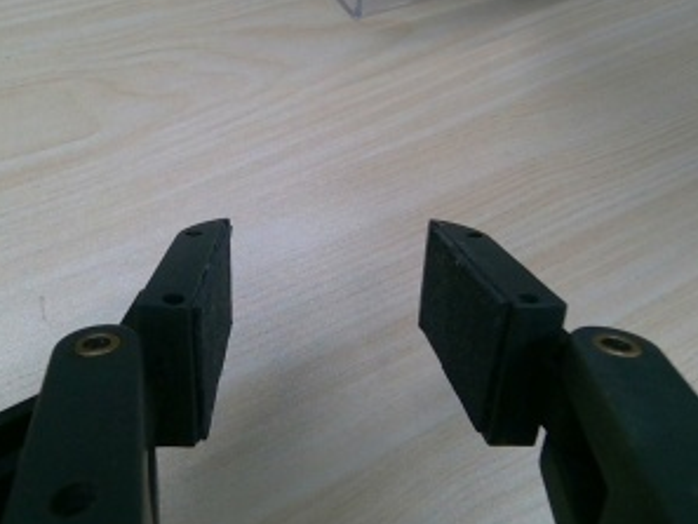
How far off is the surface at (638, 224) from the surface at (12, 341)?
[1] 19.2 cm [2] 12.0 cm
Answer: 1
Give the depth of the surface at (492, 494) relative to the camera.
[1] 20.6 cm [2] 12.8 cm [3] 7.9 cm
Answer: 2
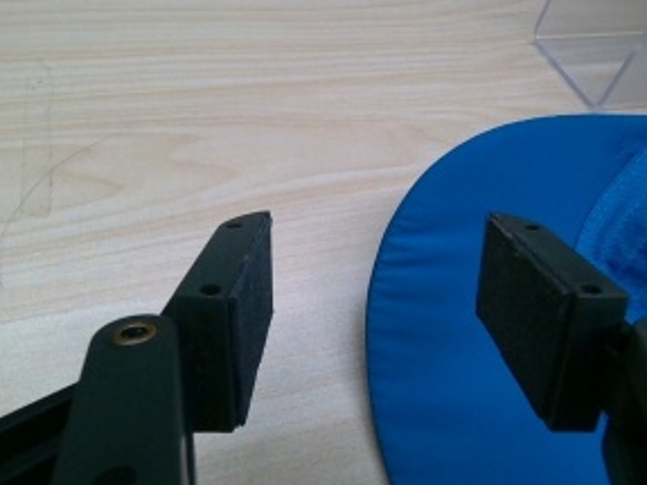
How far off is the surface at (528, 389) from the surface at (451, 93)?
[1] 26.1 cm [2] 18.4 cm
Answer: 2
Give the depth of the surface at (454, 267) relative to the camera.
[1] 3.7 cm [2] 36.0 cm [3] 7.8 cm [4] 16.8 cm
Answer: 4
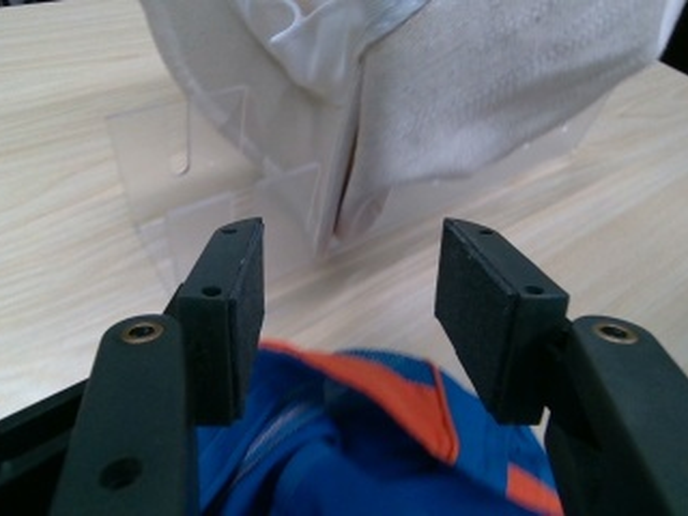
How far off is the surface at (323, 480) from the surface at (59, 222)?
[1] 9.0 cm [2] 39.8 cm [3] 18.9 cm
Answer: 3
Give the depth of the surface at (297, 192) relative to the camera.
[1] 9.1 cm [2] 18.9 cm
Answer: 2
